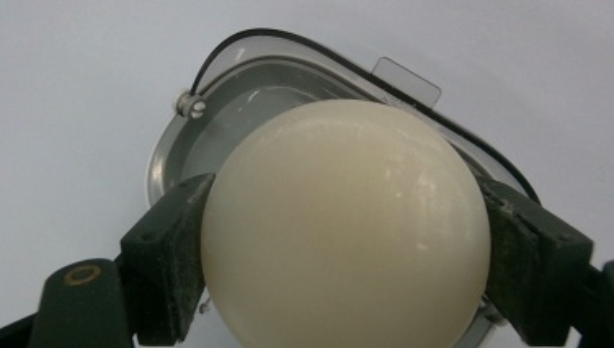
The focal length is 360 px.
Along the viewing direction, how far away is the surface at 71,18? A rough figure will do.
Approx. 19cm
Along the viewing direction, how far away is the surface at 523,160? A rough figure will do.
Approx. 15cm
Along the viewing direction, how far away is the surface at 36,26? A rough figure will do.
Approx. 19cm
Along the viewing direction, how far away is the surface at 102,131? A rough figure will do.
Approx. 18cm
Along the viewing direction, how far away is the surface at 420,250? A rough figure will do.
Approx. 7cm
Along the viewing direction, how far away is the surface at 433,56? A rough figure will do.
Approx. 16cm
